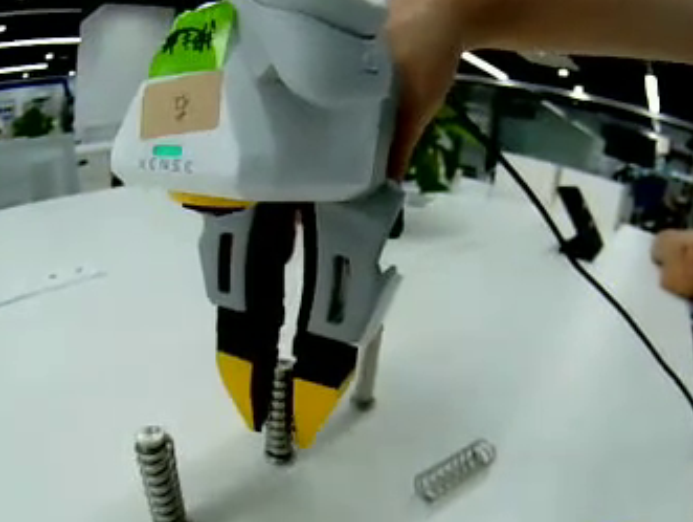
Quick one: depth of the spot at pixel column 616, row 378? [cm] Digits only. 34.2
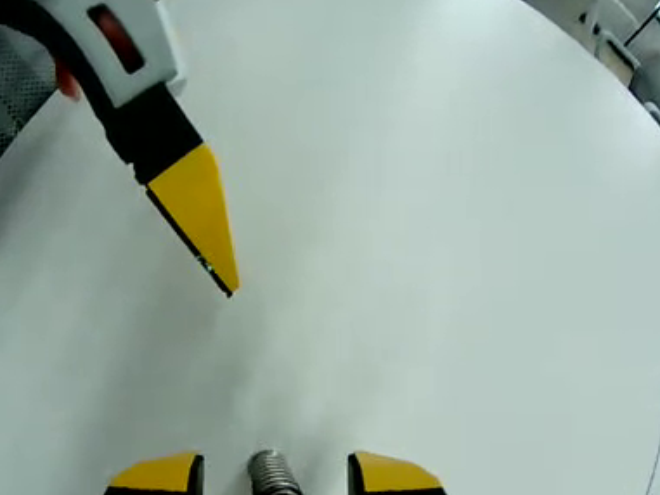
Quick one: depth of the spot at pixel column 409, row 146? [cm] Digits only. 22.2
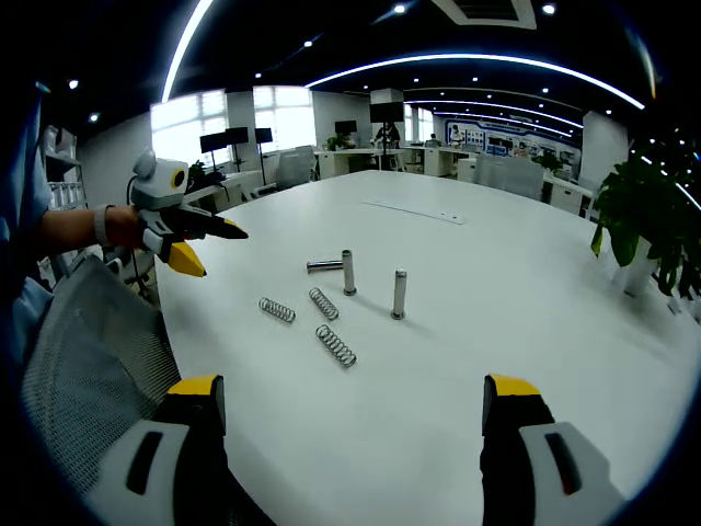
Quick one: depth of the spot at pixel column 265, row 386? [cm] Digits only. 18.6
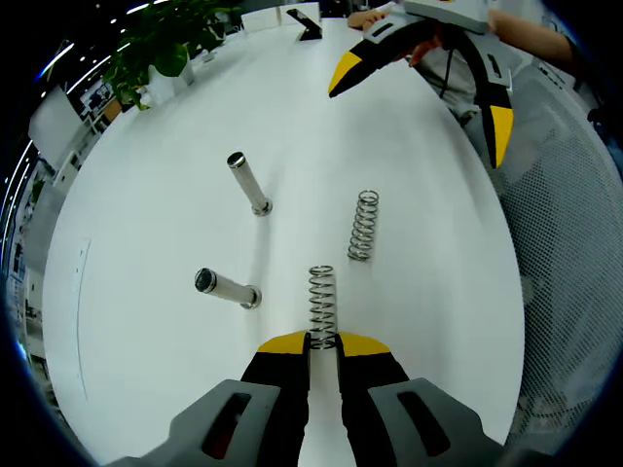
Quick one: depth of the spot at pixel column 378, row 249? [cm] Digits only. 14.7
